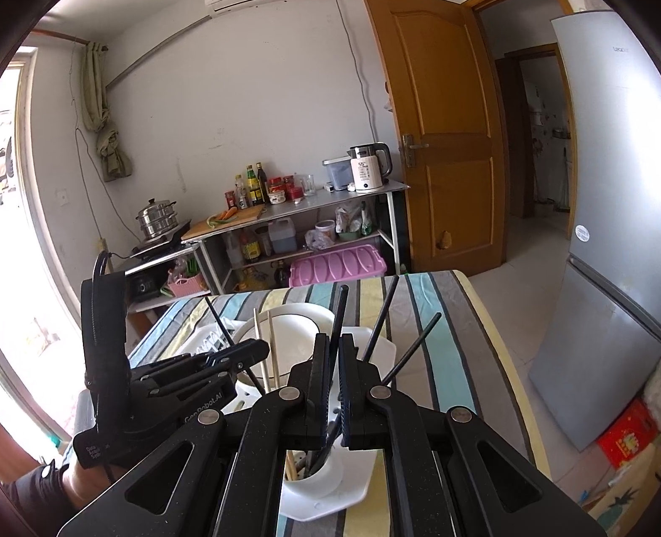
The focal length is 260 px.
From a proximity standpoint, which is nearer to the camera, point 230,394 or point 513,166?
point 230,394

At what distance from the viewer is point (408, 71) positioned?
3.413ft

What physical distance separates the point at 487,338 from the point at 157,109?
6.735 feet

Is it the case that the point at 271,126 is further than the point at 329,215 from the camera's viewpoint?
No

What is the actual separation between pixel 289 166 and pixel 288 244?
502 millimetres

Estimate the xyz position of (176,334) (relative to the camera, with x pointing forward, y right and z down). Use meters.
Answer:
(0.505, -0.353, 0.148)

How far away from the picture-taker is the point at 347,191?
1358 millimetres

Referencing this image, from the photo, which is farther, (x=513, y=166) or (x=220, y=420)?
(x=513, y=166)

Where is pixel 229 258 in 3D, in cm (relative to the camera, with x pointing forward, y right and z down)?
(156.5, -64.3, -6.5)

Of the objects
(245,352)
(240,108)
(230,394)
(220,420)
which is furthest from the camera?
(240,108)

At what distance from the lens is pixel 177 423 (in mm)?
104

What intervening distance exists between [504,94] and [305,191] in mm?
2483

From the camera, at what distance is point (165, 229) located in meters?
1.280

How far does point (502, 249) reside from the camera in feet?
5.264

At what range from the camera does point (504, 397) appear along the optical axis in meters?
0.238

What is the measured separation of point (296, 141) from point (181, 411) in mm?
1628

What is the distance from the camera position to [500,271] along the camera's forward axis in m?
1.644

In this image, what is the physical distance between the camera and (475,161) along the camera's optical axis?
1302mm

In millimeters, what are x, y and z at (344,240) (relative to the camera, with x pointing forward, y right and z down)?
(1605, 85, -172)

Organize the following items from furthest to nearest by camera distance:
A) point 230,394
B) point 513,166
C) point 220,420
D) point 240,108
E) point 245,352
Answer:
point 513,166 > point 240,108 > point 245,352 > point 230,394 > point 220,420

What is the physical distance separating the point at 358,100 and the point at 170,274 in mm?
1565

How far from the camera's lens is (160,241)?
120.2cm

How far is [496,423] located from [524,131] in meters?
3.196
